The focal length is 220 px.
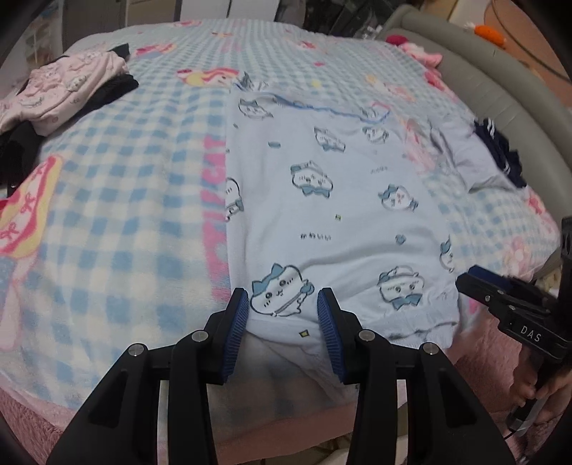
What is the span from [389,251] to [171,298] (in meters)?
0.152

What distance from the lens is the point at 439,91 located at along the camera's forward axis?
19.01 inches

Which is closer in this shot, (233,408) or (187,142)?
(233,408)

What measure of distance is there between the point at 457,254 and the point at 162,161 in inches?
12.12

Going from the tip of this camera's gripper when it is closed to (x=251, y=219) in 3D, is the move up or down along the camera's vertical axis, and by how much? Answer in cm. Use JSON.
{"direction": "up", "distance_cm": 4.7}

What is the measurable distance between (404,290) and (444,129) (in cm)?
42.6

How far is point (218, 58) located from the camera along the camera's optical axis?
33.8 cm

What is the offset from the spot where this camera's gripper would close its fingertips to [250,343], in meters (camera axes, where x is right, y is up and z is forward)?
(-0.017, -0.024, -0.019)

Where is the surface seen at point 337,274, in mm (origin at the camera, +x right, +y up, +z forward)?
(37, -24, 141)

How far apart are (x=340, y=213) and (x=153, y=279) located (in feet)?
0.461

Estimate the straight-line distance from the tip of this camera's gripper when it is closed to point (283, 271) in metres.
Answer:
0.015

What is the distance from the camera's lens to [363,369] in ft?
0.211

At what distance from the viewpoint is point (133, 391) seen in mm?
45

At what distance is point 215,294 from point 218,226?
0.149ft

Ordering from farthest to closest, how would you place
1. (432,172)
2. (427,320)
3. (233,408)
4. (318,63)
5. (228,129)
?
(318,63) > (432,172) > (228,129) > (427,320) > (233,408)

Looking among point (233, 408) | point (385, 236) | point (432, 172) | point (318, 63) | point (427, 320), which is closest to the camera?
point (233, 408)

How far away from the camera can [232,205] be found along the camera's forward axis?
0.497ft

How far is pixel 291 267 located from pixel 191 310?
66mm

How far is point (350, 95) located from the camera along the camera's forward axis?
344 millimetres

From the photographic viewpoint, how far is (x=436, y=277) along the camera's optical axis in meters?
0.147

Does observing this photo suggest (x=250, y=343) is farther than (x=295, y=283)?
No

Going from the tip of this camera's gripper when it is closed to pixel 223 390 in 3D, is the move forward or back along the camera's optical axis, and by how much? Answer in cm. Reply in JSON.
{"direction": "back", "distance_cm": 3.6}

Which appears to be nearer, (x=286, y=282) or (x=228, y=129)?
(x=286, y=282)

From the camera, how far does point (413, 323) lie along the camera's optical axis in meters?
0.123

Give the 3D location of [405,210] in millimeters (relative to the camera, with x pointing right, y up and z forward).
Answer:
(120, 26, 187)

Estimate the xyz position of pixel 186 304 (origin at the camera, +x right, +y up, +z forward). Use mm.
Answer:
(-50, -35, 106)

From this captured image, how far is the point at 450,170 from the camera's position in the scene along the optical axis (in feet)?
0.993
